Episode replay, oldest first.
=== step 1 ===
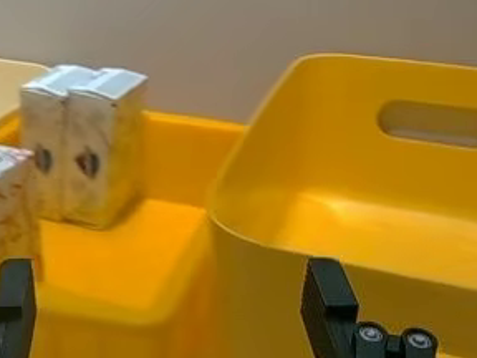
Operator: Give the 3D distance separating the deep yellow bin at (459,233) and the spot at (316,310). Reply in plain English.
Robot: Estimated: 14.6 inches.
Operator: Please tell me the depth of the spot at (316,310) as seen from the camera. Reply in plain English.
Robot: About 6.5 inches from the camera.
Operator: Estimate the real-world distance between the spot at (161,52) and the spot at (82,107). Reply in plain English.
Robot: Close to 5.2 inches.
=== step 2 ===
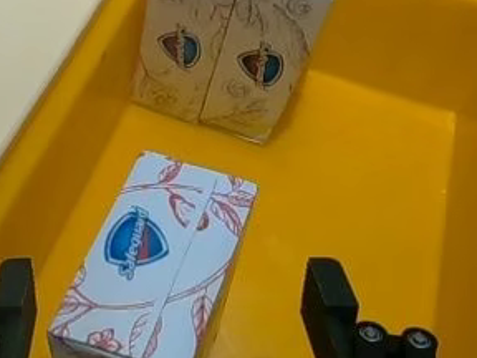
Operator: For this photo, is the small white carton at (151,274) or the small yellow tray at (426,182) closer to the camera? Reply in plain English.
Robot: The small white carton is closer.
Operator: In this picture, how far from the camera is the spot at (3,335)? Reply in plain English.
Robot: It's about 5.7 inches away.
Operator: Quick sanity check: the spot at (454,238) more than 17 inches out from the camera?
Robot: No.
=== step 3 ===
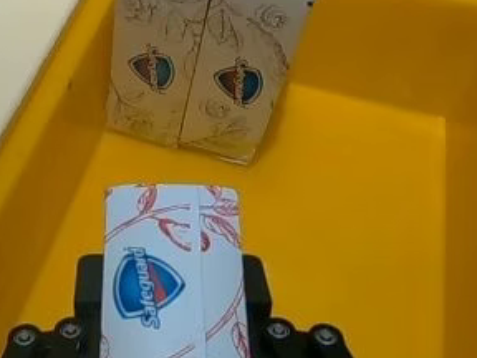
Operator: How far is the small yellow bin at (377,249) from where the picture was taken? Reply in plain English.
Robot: Roughly 11.4 inches.
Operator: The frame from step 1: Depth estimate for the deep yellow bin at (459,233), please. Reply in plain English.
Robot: Around 20.1 inches.
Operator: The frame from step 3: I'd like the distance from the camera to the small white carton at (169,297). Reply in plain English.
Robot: Around 5.8 inches.
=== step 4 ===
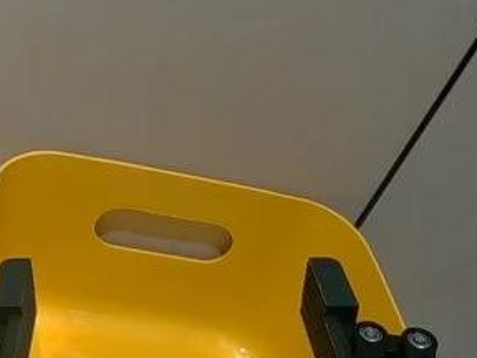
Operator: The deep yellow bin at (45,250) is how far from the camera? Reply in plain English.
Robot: 14.2 inches, roughly.
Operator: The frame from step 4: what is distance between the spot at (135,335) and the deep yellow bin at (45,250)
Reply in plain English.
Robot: They're about 3.3 inches apart.
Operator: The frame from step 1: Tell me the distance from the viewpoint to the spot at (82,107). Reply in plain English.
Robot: Approximately 16.5 inches.
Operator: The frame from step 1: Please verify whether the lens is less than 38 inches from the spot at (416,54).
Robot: Yes.
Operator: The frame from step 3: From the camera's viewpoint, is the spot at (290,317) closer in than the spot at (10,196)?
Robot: No.
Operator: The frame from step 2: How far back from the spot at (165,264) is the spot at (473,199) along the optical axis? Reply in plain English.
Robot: Roughly 5.0 inches.
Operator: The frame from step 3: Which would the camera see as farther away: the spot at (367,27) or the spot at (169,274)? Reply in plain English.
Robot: The spot at (367,27), it's more distant.
